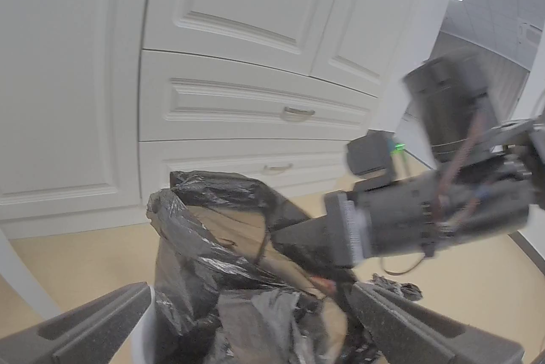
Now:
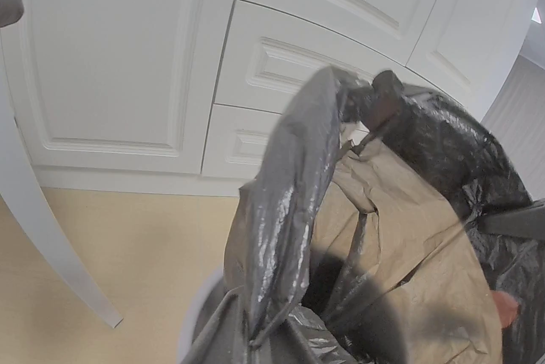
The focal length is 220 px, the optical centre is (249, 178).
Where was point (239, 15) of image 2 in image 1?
[147, 63]
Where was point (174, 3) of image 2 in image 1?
[89, 61]
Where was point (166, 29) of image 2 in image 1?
[85, 85]
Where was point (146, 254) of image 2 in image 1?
[106, 285]
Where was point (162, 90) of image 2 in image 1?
[91, 138]
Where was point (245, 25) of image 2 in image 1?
[154, 71]
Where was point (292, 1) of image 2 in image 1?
[192, 41]
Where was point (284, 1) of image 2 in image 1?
[184, 43]
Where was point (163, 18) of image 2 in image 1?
[81, 76]
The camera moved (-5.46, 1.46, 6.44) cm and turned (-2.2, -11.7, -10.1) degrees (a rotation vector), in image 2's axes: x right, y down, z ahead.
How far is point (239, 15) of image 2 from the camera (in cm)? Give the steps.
In image 1: (147, 63)
Lens distortion: too large to triangulate
Depth by eye ~ 29.8 cm
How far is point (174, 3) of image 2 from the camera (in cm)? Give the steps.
In image 1: (89, 61)
Lens distortion: too large to triangulate
Depth by eye ~ 26.6 cm
